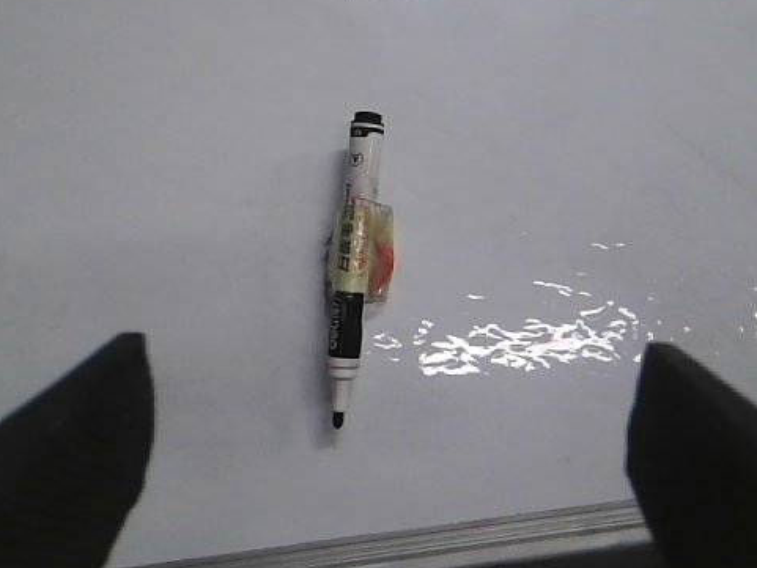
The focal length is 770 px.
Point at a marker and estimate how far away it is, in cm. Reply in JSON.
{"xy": [350, 246], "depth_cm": 33.6}
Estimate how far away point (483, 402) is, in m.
0.354
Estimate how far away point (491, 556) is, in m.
0.341
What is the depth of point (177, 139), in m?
0.364
